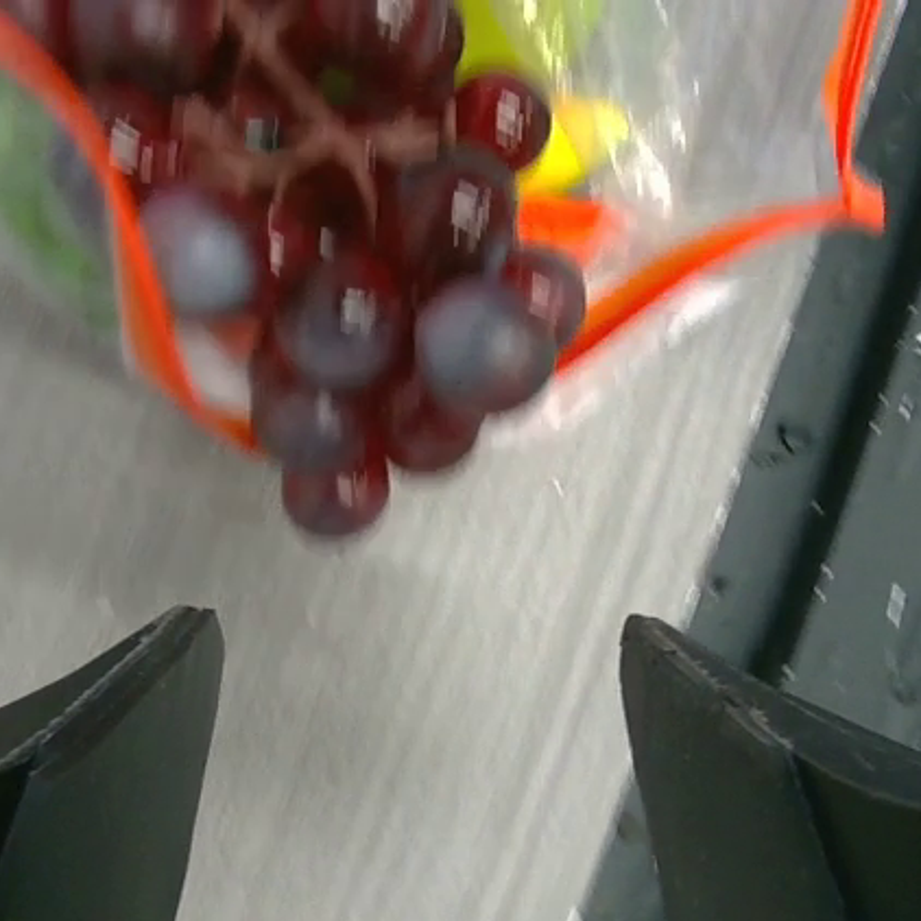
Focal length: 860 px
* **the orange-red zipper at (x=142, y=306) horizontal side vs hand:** Left.
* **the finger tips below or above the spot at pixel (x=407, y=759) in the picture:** Above.
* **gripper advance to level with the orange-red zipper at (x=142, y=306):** 2.2 cm.
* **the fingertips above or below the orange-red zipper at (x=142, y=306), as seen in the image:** Below.
